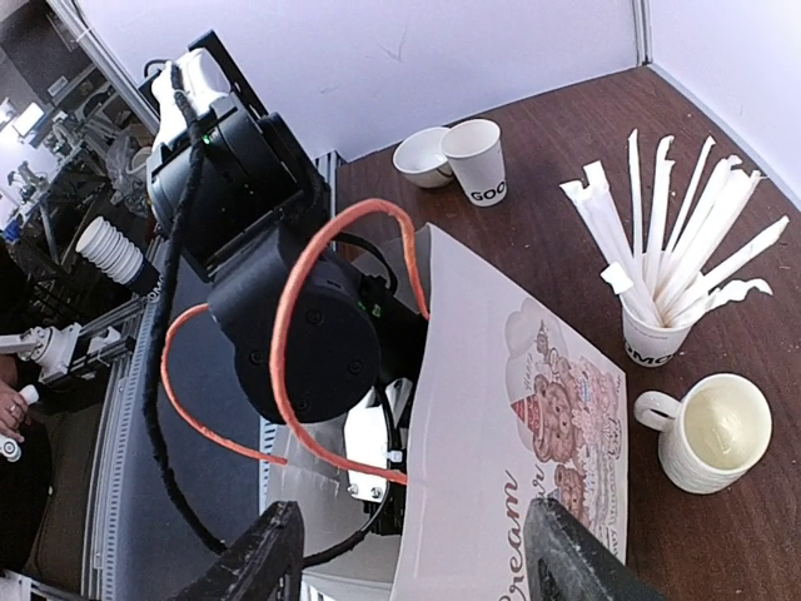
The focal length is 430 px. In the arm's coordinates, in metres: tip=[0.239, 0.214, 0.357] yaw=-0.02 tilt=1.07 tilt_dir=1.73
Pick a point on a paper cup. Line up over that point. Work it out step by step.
Paper cup: at (652, 347)
Where the gripper would land: (486, 542)
Error right in the picture ≈ 0.153 m
Error up in the picture ≈ 0.164 m
Picture right, in the arm's axes = (cos(yaw), sin(yaw)) = (cos(-0.02), sin(-0.02)) = (1.000, -0.020)
Picture up, in the arm's axes = (-sin(yaw), cos(yaw)) = (0.020, 1.000)
Move = error right × picture right + error up × picture up = 0.153 × (1.000, -0.020) + 0.164 × (0.020, 1.000) = (0.156, 0.161) m
Goal = tip + move = (0.239, 0.214) + (0.156, 0.161) = (0.395, 0.375) m
Distance to move = √(0.156² + 0.161²) = 0.224 m
Lined up to begin with (within 0.02 m)? 0.224 ≥ 0.02, so no
